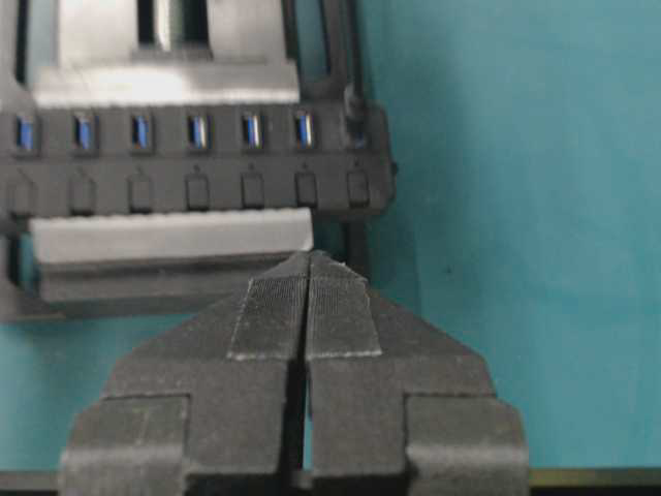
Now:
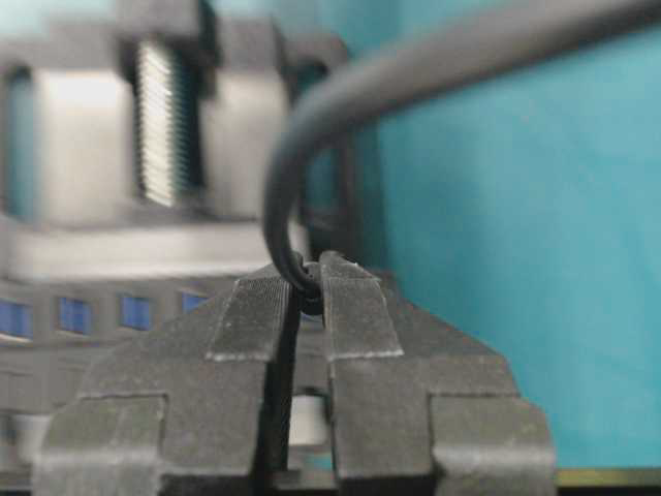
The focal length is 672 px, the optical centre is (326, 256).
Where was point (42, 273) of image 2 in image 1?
[55, 99]
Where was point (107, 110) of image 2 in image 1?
out of view
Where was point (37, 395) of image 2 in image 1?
[49, 202]
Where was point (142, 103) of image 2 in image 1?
out of view
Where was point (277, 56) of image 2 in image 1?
out of view
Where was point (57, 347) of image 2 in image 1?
[68, 162]
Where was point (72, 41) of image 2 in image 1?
out of view
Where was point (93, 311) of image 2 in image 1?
[102, 132]
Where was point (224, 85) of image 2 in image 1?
out of view
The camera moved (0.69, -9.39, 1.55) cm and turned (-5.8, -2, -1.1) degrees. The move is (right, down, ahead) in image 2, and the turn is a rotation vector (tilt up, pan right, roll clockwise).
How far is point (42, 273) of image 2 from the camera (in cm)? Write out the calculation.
Same point in image 1: (55, 99)
Lens distortion: small
With the camera's turn undone = (55, 99) rotated by (5.8, 2, 1.1) degrees = (78, 23)
Parallax in y = 23 - 273 = -250 px
Pixels from centre = 23 - 256 = -233 px
Depth = (focal length * move down - pixels from centre * move ahead) / parallax = (672 * (-9.39) - (-233) * 1.55) / (-250) = (-6310.08 - (-361.15)) / (-250) = -5948.93 / (-250) = 23.8 cm
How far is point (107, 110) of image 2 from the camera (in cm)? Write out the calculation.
Same point in image 1: out of view, so can't triangulate
Depth by eye ≈ 27.2 cm
